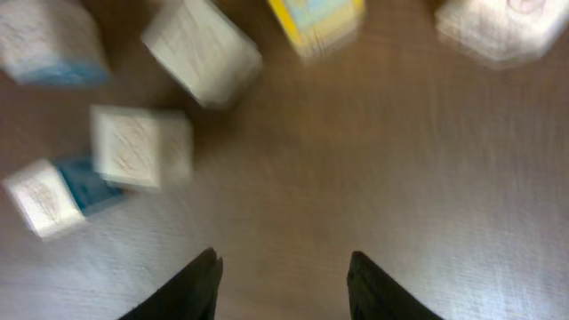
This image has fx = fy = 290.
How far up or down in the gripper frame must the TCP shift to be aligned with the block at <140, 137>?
up 28 millimetres
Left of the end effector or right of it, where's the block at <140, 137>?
left
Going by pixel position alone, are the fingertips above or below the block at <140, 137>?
below
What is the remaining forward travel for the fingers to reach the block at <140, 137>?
44 millimetres
